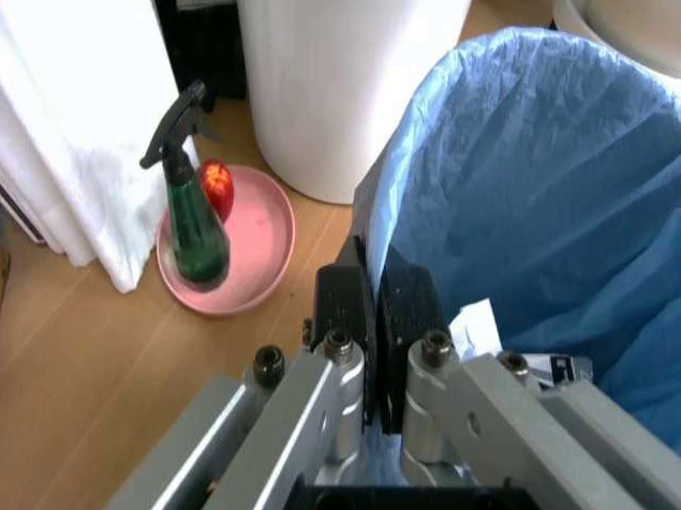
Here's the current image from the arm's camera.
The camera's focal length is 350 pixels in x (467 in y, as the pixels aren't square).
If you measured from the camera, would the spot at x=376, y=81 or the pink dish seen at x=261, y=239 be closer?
the spot at x=376, y=81
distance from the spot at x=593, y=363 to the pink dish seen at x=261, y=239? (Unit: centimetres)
45 cm
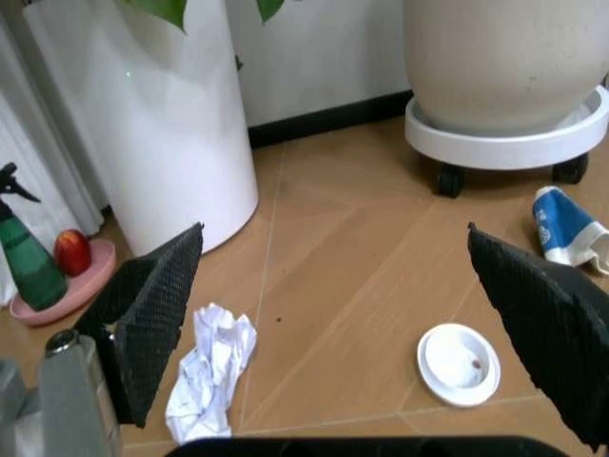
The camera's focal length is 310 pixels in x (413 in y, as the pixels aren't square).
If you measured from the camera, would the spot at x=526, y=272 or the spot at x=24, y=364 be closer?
the spot at x=526, y=272
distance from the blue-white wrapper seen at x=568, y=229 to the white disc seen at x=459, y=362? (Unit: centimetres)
26 cm
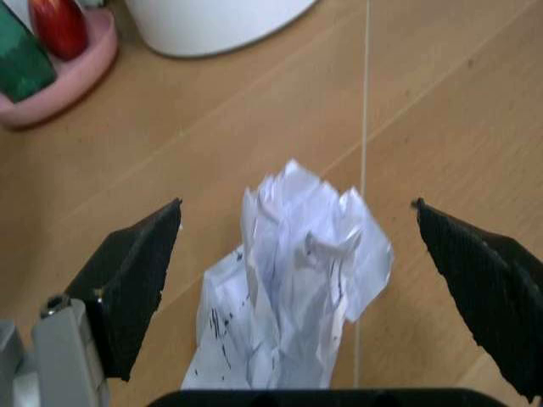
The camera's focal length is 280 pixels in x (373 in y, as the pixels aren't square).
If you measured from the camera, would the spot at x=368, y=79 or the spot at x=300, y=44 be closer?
the spot at x=368, y=79
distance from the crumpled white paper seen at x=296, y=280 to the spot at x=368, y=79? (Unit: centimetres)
21 cm
